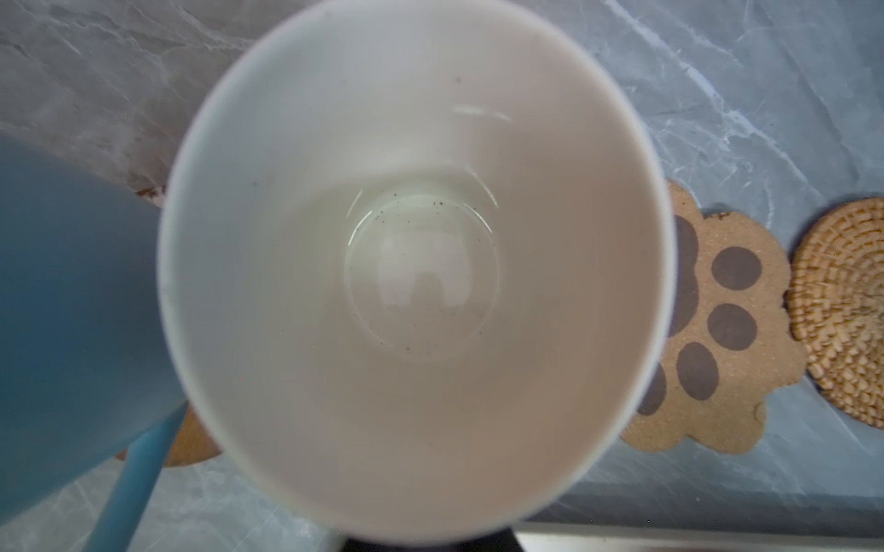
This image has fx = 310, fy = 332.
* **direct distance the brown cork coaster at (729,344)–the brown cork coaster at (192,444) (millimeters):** 244
